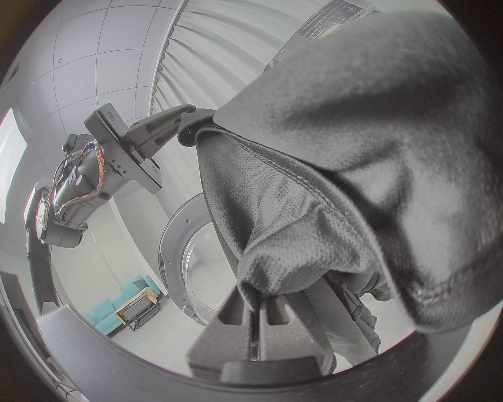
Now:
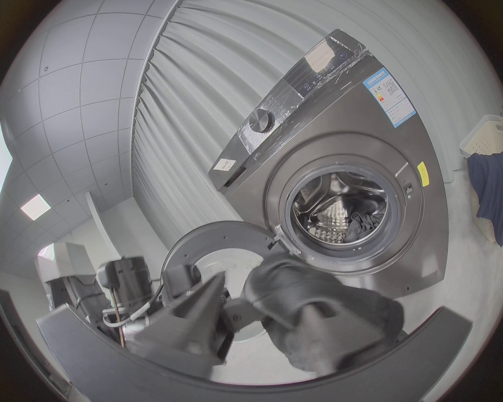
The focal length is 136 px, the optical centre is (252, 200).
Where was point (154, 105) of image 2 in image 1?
[170, 92]
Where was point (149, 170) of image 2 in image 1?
[165, 157]
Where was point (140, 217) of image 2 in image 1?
[156, 205]
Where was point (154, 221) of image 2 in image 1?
[170, 209]
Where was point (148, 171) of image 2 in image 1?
[164, 159]
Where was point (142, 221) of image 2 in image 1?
[158, 209]
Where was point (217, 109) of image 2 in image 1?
[232, 90]
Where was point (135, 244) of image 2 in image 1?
[149, 230]
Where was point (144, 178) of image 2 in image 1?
[160, 166]
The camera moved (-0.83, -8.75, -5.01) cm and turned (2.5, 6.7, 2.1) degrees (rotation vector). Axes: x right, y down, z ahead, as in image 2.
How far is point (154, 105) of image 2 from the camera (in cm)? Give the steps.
Same point in image 1: (170, 92)
Lens distortion: too large to triangulate
Estimated depth ~ 124.4 cm
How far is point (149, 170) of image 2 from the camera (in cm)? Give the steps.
Same point in image 1: (165, 157)
Lens distortion: too large to triangulate
Estimated depth ~ 194.6 cm
